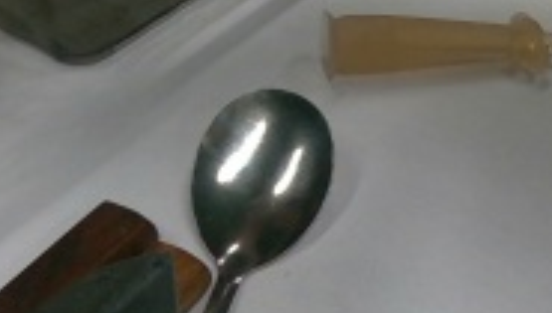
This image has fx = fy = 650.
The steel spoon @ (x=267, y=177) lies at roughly 0.173 m from the camera.
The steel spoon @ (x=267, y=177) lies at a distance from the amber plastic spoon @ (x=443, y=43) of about 0.087 m.
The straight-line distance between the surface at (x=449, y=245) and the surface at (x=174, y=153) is 0.084 m.
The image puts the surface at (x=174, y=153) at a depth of 0.200 m.
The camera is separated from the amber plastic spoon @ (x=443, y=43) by 0.220 m.
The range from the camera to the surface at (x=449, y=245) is 0.171 m.
